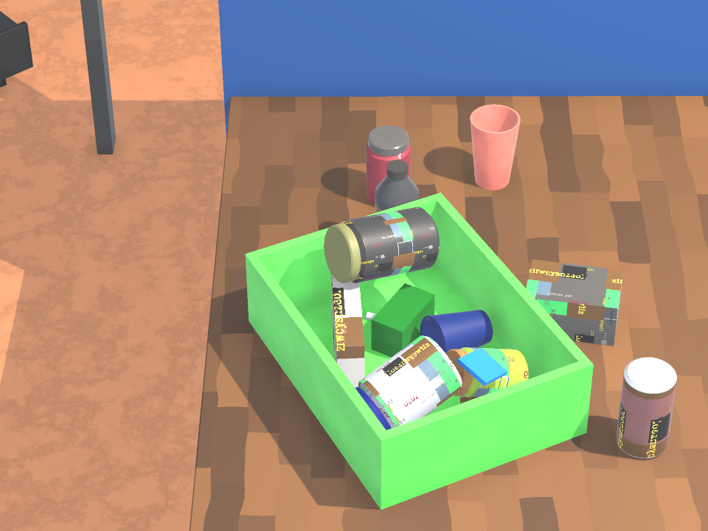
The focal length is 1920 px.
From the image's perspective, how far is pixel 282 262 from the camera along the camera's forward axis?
2.605 metres

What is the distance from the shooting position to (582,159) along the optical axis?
2.946 m

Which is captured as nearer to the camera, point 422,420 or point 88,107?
point 422,420

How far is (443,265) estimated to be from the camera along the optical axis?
271.8 cm

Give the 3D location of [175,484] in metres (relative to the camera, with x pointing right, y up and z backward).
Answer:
(-0.302, -0.372, -3.248)

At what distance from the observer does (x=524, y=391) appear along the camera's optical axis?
2.377 m

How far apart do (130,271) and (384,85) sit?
83.8 centimetres

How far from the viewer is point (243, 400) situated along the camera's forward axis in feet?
8.322

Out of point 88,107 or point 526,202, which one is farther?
point 88,107

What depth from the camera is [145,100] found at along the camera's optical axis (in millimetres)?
4132

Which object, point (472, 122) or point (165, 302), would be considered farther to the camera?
point (165, 302)

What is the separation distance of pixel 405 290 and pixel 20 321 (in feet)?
3.882

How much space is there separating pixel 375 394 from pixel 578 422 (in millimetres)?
277

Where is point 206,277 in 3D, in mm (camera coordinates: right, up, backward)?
(-282, -23, -3671)

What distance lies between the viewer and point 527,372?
2492mm

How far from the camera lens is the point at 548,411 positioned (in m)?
2.422

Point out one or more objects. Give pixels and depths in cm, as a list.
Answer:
- block [400, 319]: 257.4 cm
- tile [481, 366]: 243.7 cm

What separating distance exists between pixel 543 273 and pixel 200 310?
1117 millimetres
